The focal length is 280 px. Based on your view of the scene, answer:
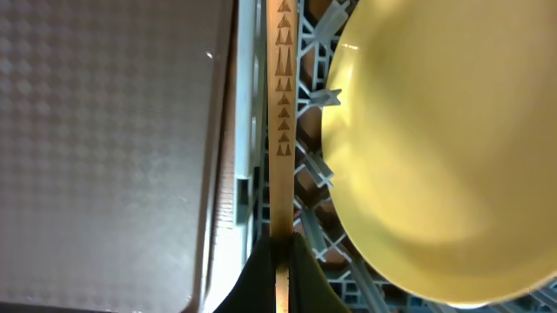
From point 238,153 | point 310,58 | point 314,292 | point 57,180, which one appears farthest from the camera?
point 57,180

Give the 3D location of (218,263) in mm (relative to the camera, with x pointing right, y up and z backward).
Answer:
(-59, -112, -290)

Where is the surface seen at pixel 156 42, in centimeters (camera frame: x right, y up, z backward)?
(-10.8, 10.2, -25.3)

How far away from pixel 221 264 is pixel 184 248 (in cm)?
4.1

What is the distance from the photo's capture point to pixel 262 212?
0.879 ft

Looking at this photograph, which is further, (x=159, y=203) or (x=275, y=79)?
(x=159, y=203)

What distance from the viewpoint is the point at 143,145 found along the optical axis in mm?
269

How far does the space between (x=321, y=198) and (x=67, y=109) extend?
0.255m

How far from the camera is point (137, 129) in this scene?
266mm

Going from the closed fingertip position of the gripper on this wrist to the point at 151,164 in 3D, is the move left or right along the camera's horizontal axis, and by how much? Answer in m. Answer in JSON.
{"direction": "left", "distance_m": 0.120}

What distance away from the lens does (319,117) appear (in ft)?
0.856

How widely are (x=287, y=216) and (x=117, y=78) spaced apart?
244 millimetres

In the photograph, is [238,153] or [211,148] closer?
[238,153]

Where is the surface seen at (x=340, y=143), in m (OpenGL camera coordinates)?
(0.055, 0.010, -0.242)

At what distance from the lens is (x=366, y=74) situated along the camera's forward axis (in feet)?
0.752

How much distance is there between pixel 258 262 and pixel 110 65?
0.852 ft

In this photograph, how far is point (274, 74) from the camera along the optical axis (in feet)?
0.248

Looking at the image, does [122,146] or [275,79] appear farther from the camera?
[122,146]

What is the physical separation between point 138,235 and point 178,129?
0.116 metres

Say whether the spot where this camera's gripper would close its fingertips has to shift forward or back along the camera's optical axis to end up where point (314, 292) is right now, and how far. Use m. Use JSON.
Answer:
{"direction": "back", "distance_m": 0.036}

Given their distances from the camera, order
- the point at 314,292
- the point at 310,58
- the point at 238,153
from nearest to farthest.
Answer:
the point at 314,292 < the point at 238,153 < the point at 310,58

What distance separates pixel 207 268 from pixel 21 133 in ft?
0.725

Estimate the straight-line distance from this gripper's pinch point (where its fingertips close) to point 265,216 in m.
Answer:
0.179

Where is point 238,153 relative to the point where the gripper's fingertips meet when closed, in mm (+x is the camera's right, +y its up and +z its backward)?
(-23, 36, -79)

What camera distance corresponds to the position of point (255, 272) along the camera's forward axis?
0.221ft

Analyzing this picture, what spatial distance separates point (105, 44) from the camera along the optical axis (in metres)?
0.253

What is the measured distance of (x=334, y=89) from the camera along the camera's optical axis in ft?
0.780
